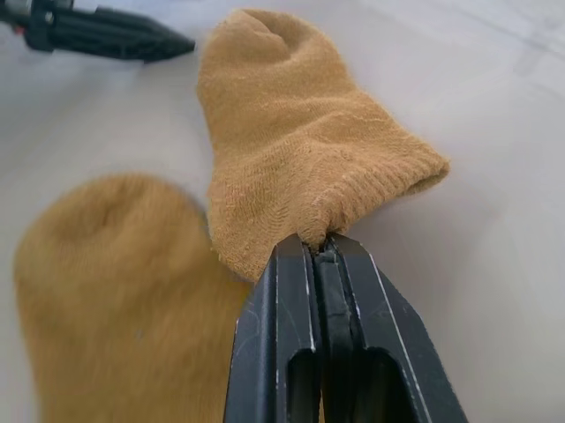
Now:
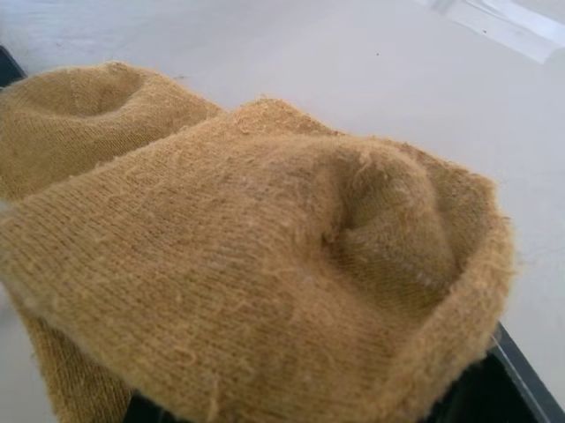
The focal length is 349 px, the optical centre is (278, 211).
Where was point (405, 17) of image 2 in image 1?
[475, 85]
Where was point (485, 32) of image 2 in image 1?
out of view
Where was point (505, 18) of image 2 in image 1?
out of view
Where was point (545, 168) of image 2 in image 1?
out of view
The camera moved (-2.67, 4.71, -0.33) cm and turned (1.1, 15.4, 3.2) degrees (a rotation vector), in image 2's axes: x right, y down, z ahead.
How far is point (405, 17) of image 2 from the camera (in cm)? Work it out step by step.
In image 1: (475, 85)
Lens distortion: small
Corrected for the turn = (475, 85) rotated by (-1.1, -15.4, -3.2) degrees = (358, 97)
Parallax in y = 97 - 17 = 80 px
Pixels from centre = 97 - 211 = -114 px
Depth = (focal length · move down - pixels from centre · move ahead) / parallax = (349 · 4.71 - (-114) · (-0.33)) / 80 = (1643.79 - 37.62) / 80 = 1606.17 / 80 = 20.1 cm
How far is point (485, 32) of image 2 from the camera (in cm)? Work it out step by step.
In image 1: out of view, so can't triangulate
Depth ≈ 19.6 cm
